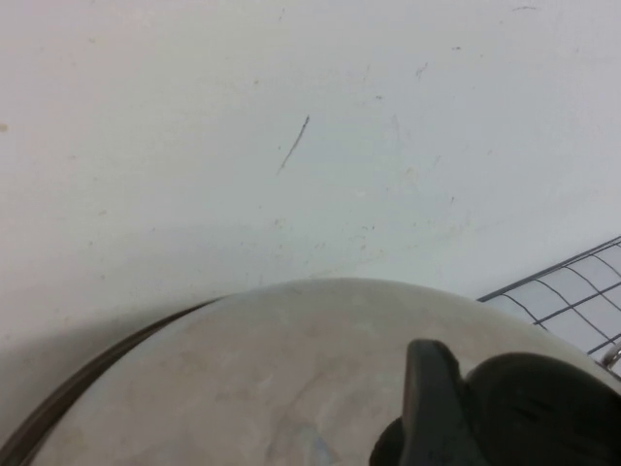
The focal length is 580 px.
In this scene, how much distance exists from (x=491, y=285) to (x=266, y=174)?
10.27 inches

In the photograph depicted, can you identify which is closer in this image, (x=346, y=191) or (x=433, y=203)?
(x=346, y=191)

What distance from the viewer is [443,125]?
0.299 meters

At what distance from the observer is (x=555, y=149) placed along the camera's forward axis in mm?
384

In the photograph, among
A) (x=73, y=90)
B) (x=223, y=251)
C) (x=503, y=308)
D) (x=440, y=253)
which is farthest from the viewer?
(x=503, y=308)

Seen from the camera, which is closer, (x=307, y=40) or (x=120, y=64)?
(x=120, y=64)

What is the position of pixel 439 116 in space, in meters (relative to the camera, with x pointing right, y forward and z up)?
(0.066, 0.292, 0.062)

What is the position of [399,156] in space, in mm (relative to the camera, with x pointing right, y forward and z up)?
(46, 291, 42)

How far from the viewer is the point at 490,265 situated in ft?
1.386

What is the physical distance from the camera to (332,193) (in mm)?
276

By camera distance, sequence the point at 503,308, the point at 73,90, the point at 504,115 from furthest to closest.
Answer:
1. the point at 503,308
2. the point at 504,115
3. the point at 73,90

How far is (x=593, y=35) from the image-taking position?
1.103 ft

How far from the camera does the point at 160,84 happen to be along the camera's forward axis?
0.638ft

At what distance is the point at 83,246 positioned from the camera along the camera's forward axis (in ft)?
0.694

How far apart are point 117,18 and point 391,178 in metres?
0.161

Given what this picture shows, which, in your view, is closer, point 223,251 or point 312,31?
point 312,31

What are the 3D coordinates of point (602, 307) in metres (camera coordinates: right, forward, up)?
(0.229, 0.458, -0.051)

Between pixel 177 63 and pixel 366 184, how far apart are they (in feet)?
0.402

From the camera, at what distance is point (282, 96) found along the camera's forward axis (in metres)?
0.227

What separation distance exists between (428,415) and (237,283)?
0.637 ft

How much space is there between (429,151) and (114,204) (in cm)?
16.6

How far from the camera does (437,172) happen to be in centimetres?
31.8

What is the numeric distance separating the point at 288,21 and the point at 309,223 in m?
0.098
